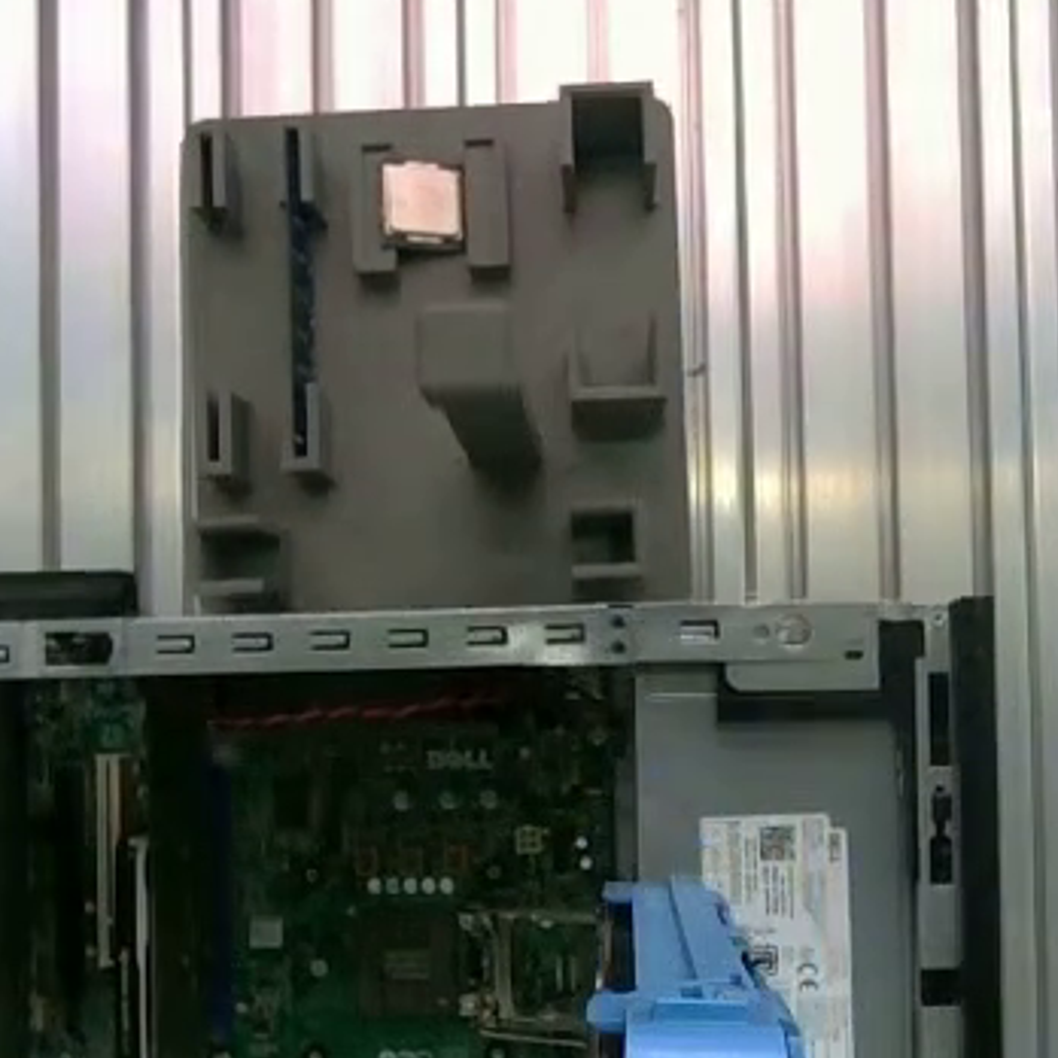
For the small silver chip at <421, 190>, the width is 3 cm.
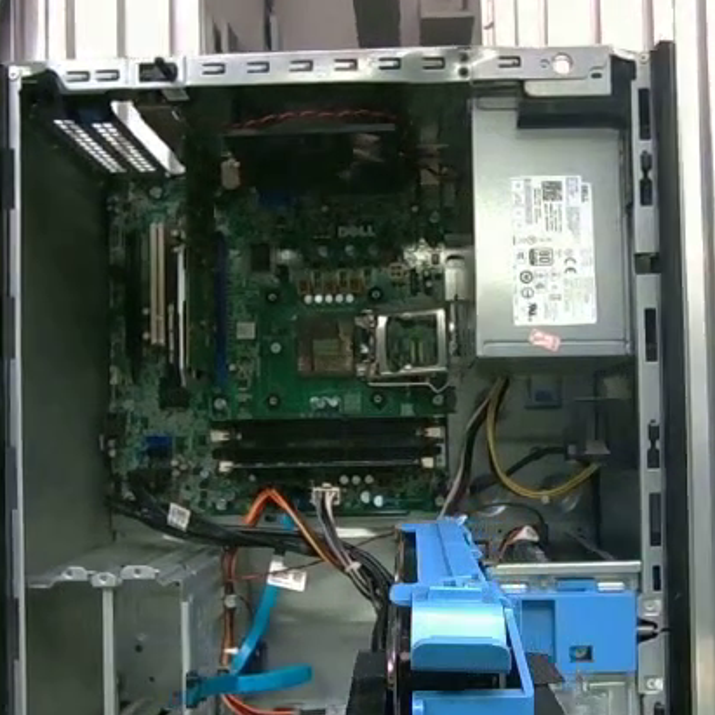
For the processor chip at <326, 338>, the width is 4 cm.
